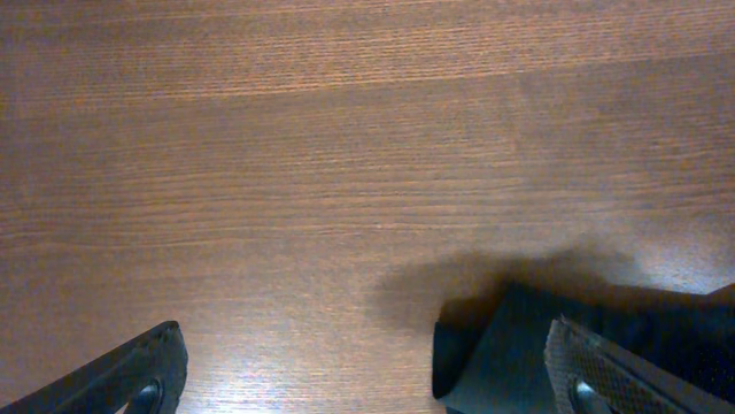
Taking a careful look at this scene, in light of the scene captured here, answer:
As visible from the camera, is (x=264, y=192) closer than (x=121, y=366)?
No

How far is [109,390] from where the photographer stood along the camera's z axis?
2.70 inches

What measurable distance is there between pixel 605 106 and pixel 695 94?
5.7 centimetres

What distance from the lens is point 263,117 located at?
26.9 centimetres

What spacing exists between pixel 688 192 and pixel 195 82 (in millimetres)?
355

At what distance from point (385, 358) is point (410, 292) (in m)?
0.055

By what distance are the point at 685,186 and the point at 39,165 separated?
47.2 cm

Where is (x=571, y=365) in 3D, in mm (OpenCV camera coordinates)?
(46, 36, 84)

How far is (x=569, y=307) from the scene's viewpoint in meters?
0.248

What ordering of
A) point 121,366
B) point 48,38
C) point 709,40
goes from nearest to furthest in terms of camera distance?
point 121,366 → point 709,40 → point 48,38

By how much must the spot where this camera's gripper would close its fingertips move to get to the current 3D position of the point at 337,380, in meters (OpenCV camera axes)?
(-0.023, 0.098, 0.190)

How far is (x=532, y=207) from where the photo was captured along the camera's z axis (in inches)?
10.29

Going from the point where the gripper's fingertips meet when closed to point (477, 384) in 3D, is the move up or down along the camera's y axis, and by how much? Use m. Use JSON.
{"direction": "down", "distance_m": 0.073}

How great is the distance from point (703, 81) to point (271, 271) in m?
0.325

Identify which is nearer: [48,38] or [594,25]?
[594,25]

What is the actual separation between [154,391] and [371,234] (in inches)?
7.74

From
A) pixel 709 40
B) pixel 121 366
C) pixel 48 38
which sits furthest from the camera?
pixel 48 38

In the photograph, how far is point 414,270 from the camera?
0.893 feet

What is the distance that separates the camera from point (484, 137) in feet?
0.850

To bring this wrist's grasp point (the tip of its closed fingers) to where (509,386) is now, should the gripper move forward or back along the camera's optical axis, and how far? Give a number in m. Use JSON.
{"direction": "forward", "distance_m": 0.126}

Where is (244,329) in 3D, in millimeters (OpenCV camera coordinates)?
(-96, 94, 286)

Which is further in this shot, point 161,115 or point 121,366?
point 161,115

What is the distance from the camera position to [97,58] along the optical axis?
0.274 meters

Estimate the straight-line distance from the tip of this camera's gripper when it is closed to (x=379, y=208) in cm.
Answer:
17.7

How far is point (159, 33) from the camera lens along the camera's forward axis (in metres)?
0.268

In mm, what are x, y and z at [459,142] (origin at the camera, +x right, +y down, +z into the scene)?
(64, -46, 261)

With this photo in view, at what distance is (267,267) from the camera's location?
0.918 feet
